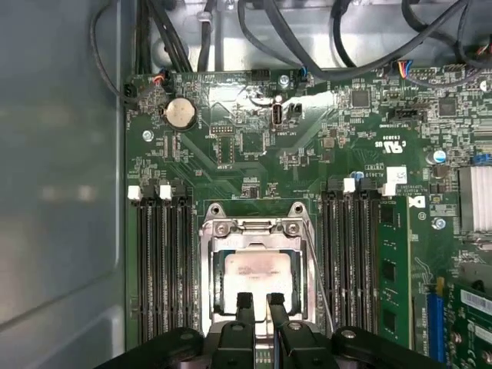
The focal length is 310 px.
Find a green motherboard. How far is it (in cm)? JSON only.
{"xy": [269, 140], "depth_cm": 20.8}
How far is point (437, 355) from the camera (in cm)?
19.0
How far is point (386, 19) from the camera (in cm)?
22.3
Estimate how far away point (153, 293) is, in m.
0.204
